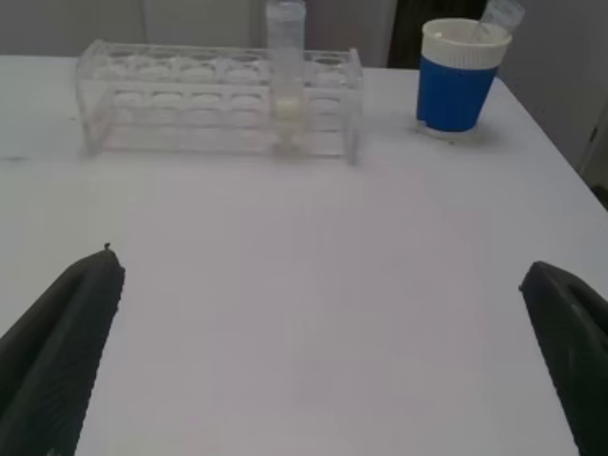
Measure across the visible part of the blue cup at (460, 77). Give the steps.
Actual size ≈ 6.3 cm
Endpoints: (421, 75), (492, 80)
Size in pixels = sqrt((492 - 421)^2 + (80 - 75)^2) = 71 px
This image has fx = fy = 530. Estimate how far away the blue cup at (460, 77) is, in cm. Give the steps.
Depth = focal length * actual size / size in pixels = 530 * 6.3 / 71 = 47.0 cm
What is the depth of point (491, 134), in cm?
51.7
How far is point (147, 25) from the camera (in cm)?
126.7
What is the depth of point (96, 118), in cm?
46.0
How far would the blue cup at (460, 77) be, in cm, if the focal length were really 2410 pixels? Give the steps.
Depth = focal length * actual size / size in pixels = 2410 * 6.3 / 71 = 213.8 cm
